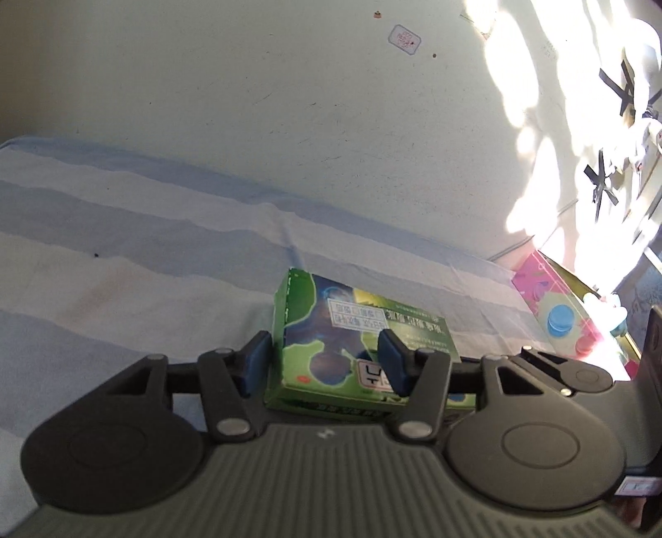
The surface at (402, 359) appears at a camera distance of 10.5 centimetres.
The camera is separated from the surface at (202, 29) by 20.9 centimetres.
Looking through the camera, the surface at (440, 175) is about 36.5 centimetres away.
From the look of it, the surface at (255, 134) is 29.5 centimetres from the camera.
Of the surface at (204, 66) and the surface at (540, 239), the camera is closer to the surface at (204, 66).
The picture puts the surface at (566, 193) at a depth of 41.8 centimetres.
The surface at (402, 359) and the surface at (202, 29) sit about 31.2 centimetres from each other.
